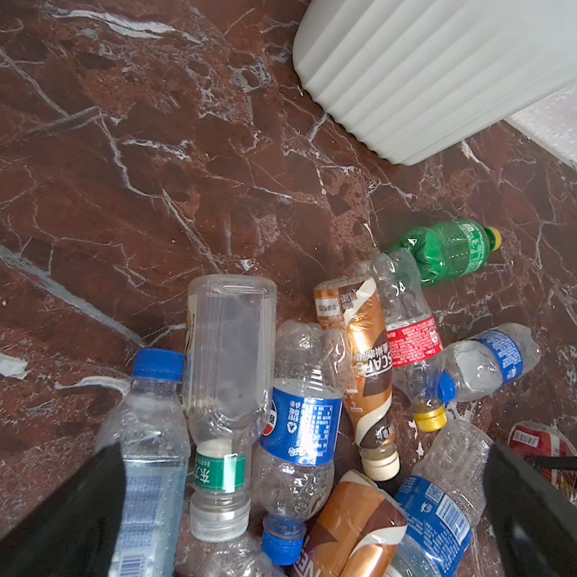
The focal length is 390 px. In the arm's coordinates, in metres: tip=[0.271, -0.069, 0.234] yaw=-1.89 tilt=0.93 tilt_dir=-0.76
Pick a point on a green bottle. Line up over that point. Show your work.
Green bottle: at (450, 248)
Where the gripper would land: (158, 429)
Gap right in the picture ≈ 0.272 m
Gap up in the picture ≈ 0.152 m
Picture right, in the arm's axes = (cos(yaw), sin(yaw)) = (cos(-1.89), sin(-1.89)) = (-0.314, -0.949)
Picture up, in the arm's axes = (-sin(yaw), cos(yaw)) = (0.949, -0.314)
Move = gap right · picture right + gap up · picture up = 0.272 · (-0.314, -0.949) + 0.152 · (0.949, -0.314) = (0.059, -0.306) m
Target = tip + move = (0.271, -0.069) + (0.059, -0.306) = (0.330, -0.375) m
Distance to move = √(0.059² + (-0.306)²) = 0.312 m
Lined up already (within 0.02 m)? 0.312 ≥ 0.02, so no
